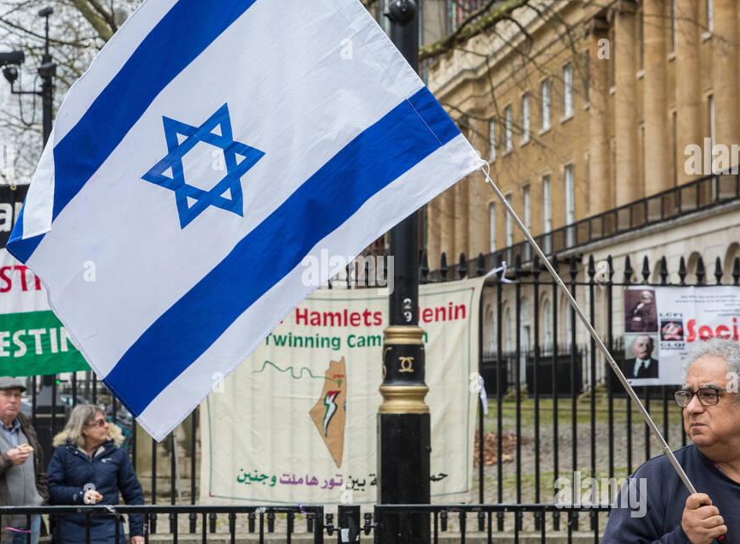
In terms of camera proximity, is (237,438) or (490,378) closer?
(237,438)

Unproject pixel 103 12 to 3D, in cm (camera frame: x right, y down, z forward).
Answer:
(-356, -346, 1595)

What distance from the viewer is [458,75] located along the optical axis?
53.8 metres

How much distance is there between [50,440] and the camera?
9724 millimetres

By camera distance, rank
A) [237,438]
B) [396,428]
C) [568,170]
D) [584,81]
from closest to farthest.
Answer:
[396,428] → [237,438] → [584,81] → [568,170]

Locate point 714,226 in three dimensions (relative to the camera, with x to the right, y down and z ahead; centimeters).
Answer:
(1084, -143, 3778)

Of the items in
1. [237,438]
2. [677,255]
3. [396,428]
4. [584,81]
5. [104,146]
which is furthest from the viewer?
[677,255]

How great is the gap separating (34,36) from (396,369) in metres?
12.4

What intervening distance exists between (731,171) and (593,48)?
1013 cm

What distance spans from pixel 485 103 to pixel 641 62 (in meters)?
12.3

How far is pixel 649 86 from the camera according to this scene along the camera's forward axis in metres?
45.1

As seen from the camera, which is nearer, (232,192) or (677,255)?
(232,192)

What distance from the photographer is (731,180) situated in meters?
38.4

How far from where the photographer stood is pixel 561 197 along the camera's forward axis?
55.7 m

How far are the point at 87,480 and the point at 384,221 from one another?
432 centimetres

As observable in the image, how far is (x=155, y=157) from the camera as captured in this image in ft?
13.8

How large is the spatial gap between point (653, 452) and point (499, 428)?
4927 millimetres

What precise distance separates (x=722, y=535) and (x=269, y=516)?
16.9ft

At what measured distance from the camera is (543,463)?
17.0 metres

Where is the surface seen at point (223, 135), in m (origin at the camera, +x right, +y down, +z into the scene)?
(-0.52, -0.49, 4.28)

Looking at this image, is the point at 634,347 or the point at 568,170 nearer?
the point at 634,347

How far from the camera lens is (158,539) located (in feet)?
27.5

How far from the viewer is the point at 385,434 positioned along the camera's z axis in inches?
230
